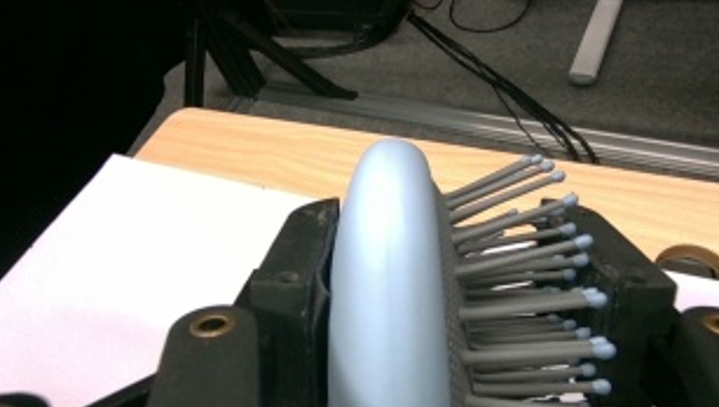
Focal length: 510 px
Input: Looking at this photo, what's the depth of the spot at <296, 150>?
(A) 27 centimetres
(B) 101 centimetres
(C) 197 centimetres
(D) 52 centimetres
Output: D
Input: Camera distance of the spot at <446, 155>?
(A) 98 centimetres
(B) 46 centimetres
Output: B
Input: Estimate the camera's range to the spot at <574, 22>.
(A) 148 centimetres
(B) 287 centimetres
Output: A
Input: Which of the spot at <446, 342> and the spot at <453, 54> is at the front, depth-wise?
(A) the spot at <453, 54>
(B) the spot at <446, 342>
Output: B
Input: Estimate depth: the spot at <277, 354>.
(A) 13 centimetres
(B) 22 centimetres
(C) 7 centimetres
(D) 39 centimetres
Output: C
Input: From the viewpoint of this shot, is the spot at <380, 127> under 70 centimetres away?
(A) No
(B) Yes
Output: A
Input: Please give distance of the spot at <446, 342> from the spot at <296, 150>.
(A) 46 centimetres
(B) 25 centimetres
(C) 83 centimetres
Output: A
